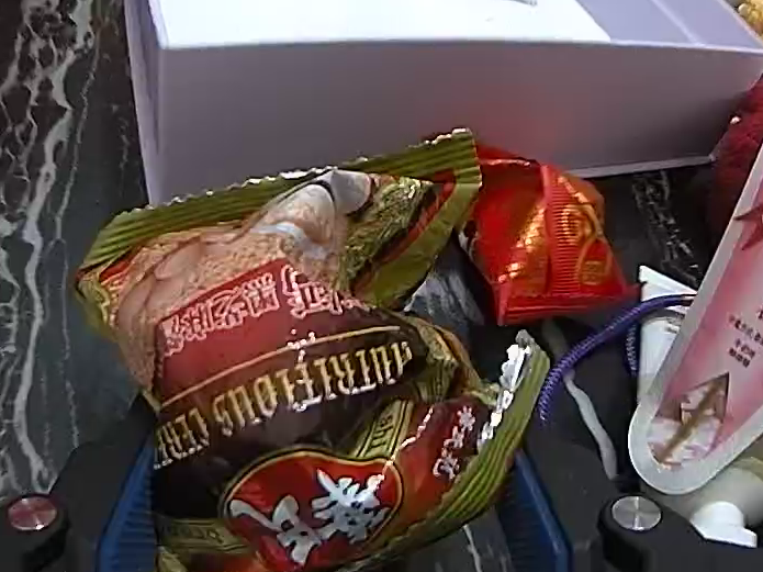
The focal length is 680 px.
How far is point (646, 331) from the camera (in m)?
0.177
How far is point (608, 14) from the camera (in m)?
0.296
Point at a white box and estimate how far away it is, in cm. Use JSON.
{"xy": [314, 56], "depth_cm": 15.6}
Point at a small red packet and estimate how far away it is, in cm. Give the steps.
Location: (539, 244)
Edge pixels: (507, 153), (570, 313)
Apparent size = √((570 − 507)² + (313 − 153)²) = 172 px
Physical size ≈ 4.5 cm
Distance = focal length × physical size / apparent size = 680 × 4.5 / 172 = 17.8 cm
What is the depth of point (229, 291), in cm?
8.9
